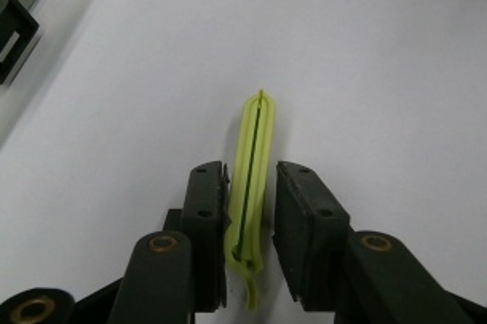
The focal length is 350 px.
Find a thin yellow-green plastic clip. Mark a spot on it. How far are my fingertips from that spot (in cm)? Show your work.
Where the fingertips would meet: pixel (256, 214), depth ≈ 11.4 cm
Thin yellow-green plastic clip: pixel (248, 179), depth ≈ 9.6 cm
Ahead = object depth - fingertip depth = 9.6 - 11.4 = -1.8 cm
Right of the fingertips ≈ -0.4 cm
Down from the fingertips ≈ -1.1 cm
Total distance = sqrt(ahead^2 + right^2 + down^2) = sqrt((-1.8)^2 + (-0.4)^2 + (-1.1)^2) = 2.1 cm
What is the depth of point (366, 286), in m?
0.06
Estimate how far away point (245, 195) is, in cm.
9.4
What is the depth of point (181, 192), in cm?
11.6
